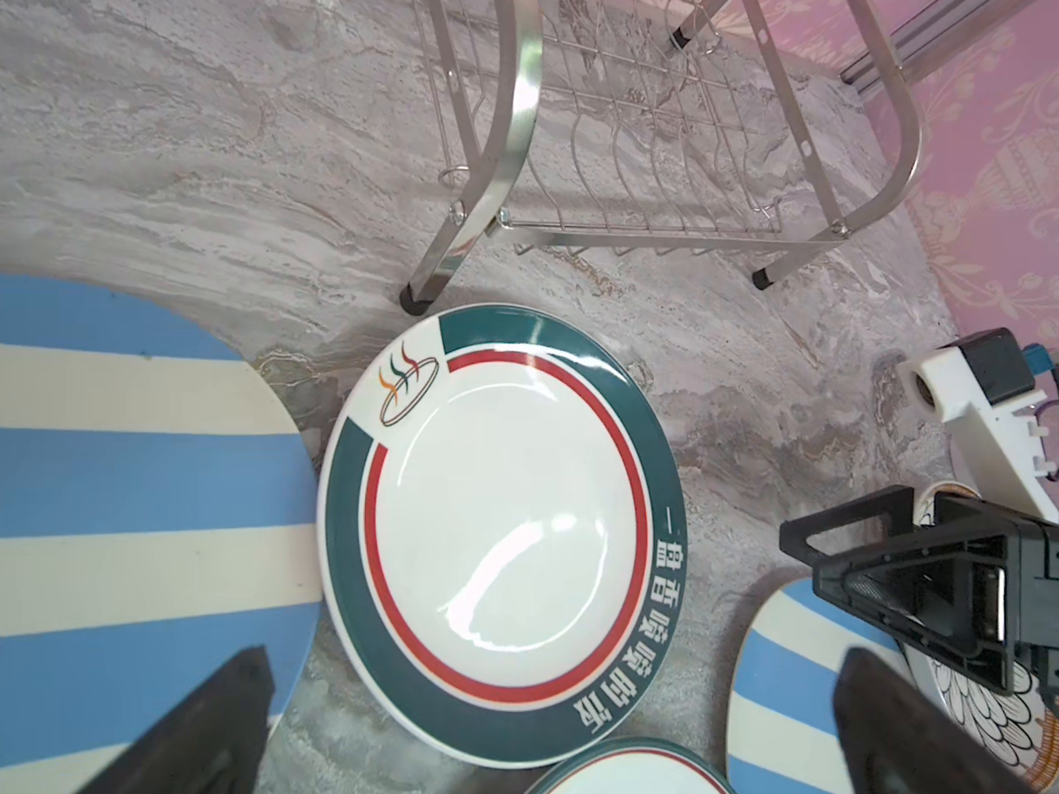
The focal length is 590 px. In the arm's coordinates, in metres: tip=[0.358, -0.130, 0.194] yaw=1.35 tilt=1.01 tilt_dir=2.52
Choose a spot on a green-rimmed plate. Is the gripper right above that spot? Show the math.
Green-rimmed plate: at (498, 507)
Where the gripper would land: (312, 658)
Offset right in the image ≈ 0.083 m
Offset up in the image ≈ 0.063 m
Image right, in the arm's axes = (cos(yaw), sin(yaw)) = (cos(1.35), sin(1.35)) = (0.219, 0.976)
Image up, in the arm's axes = (-sin(yaw), cos(yaw)) = (-0.976, 0.219)
Move = offset right × image right + offset up × image up = 0.083 × (0.219, 0.976) + 0.063 × (-0.976, 0.219) = (-0.043, 0.095) m
Target = tip + move = (0.358, -0.130) + (-0.043, 0.095) = (0.315, -0.035) m
Length of the move = √((-0.043)² + 0.095²) = 0.104 m
Lined up (within 0.02 m)? 0.104 ≥ 0.02, so no
